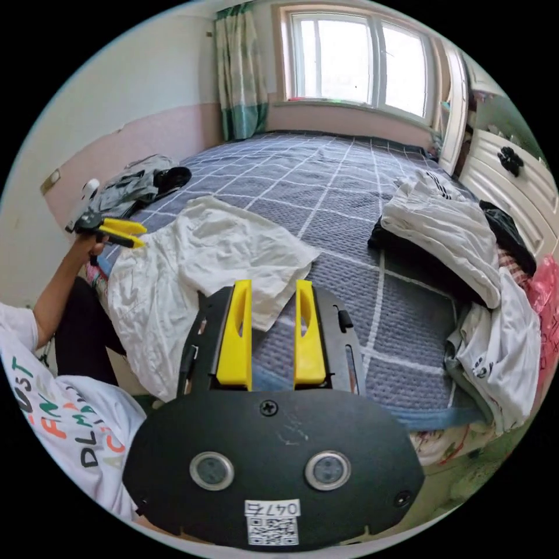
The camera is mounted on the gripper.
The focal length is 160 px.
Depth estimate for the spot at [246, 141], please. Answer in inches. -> 46.6
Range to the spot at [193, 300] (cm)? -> 25.3
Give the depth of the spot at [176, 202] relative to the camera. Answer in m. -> 0.484
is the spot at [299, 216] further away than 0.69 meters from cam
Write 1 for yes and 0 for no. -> 0
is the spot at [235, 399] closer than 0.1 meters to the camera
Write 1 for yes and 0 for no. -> 1
